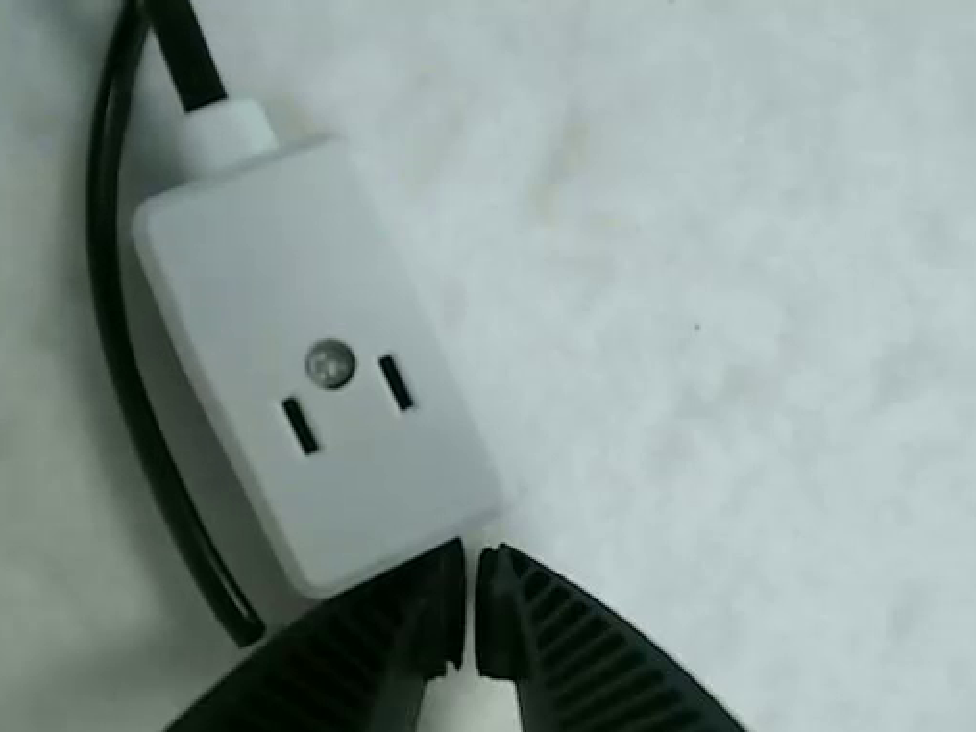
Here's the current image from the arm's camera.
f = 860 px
Measure the width of the white outlet socket at (316,366) from the image.
2.9 centimetres
What is the real-world size of the white outlet socket at (316,366) at its longest?
5.2 centimetres
depth of the white outlet socket at (316,366)
10.9 centimetres
